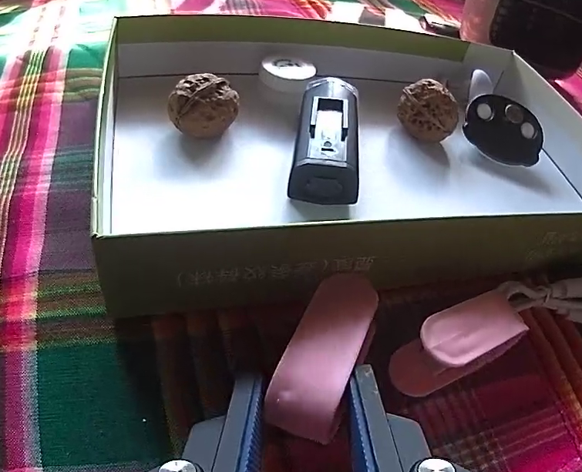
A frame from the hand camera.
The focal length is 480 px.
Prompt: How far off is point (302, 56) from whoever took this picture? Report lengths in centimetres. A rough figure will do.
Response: roughly 24 centimetres

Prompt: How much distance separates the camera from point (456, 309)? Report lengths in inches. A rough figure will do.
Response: roughly 5 inches

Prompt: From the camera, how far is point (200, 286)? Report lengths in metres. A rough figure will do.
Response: roughly 0.13 metres

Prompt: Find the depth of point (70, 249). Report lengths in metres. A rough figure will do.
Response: roughly 0.15 metres

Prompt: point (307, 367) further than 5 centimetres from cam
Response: yes

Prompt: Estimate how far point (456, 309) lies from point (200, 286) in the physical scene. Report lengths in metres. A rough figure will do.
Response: roughly 0.07 metres

